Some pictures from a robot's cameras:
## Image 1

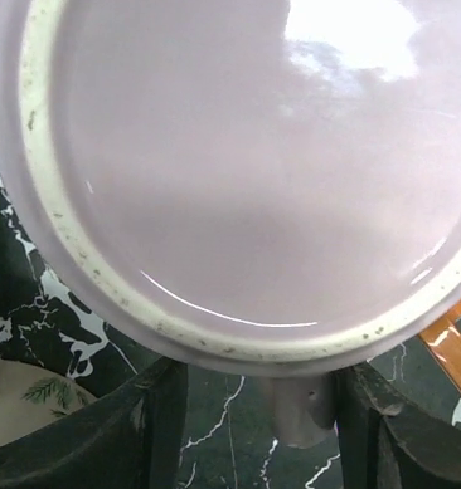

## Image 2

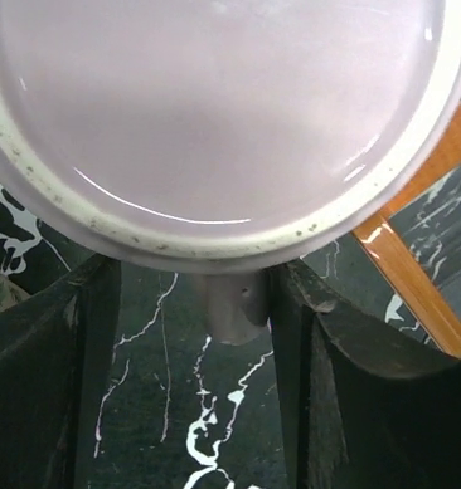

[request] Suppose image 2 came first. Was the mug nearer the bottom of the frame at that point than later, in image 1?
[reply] No.
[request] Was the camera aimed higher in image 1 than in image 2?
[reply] Yes.
